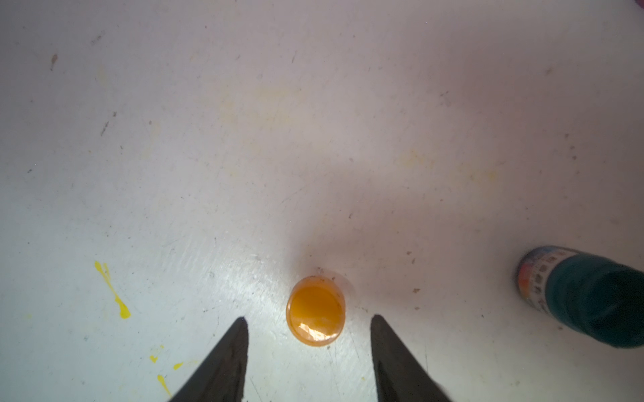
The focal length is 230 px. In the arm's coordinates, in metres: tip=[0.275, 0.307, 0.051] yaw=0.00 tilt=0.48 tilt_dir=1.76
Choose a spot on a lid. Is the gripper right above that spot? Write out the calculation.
Lid: at (316, 312)
Going straight down, the gripper lands at: (317, 302)
Offset right in the image ≈ 0.000 m
Offset up in the image ≈ -0.005 m
Image right, in the arm's axes = (cos(yaw), sin(yaw)) = (cos(0.00), sin(0.00)) = (1.000, 0.000)
Image up, in the arm's axes = (-sin(yaw), cos(yaw)) = (0.000, 1.000)
Move = offset right × image right + offset up × image up = 0.000 × (1.000, 0.000) + (-0.005) × (0.000, 1.000) = (0.000, -0.005) m
New position = tip + move = (0.275, 0.307) + (0.000, -0.005) = (0.275, 0.302) m
Distance to move = √(0.000² + (-0.005)²) = 0.005 m
Lined up (within 0.02 m)? 0.005 < 0.02, so yes
